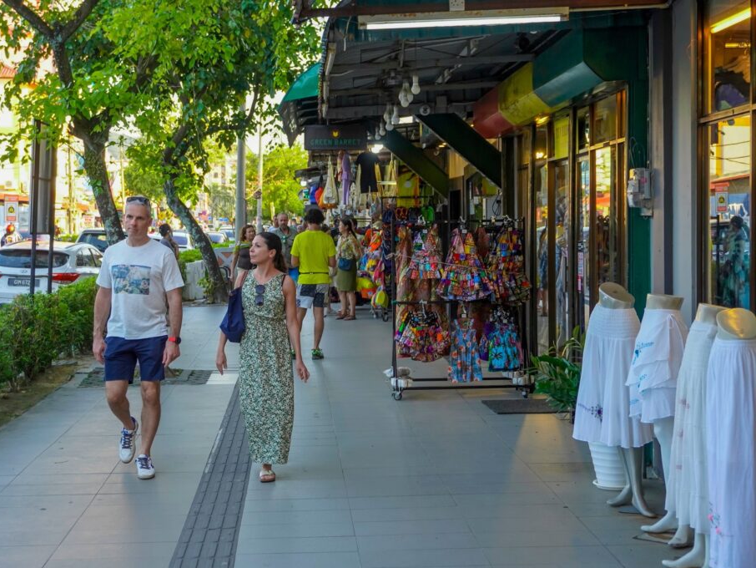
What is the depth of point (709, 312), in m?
4.555
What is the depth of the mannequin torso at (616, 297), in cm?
578.9
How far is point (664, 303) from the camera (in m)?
5.238
